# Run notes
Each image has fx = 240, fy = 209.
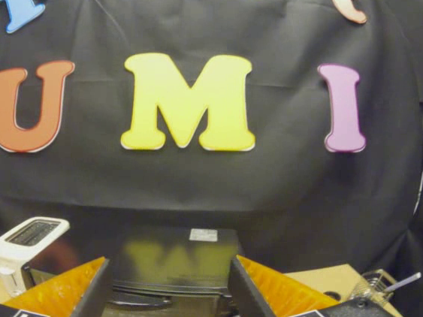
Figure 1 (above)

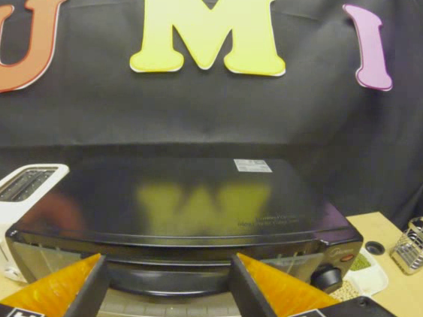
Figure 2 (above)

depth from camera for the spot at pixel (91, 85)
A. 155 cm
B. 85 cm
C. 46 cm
C
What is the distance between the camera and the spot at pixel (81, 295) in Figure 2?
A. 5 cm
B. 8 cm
B
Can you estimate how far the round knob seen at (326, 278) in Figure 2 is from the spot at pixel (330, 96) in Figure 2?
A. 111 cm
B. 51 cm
B
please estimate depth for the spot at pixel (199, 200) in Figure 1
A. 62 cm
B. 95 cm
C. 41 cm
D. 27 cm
A
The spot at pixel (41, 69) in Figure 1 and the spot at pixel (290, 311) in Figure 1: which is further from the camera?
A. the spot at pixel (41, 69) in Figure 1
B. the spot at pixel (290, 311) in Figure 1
A
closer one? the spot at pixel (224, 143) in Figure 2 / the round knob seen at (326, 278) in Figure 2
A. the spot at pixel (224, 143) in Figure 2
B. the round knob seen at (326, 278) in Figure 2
B
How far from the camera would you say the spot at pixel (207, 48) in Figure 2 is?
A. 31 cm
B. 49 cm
B
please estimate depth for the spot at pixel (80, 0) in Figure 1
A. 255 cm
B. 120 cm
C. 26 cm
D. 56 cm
D
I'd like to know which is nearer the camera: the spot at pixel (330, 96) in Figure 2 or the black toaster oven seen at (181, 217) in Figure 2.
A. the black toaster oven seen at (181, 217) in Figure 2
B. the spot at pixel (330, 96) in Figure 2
A
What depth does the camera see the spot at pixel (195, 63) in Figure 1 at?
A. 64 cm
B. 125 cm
A
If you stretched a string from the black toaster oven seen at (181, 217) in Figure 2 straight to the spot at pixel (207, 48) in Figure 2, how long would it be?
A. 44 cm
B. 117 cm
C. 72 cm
A
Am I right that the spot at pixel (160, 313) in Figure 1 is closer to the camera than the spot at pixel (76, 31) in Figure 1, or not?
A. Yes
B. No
A
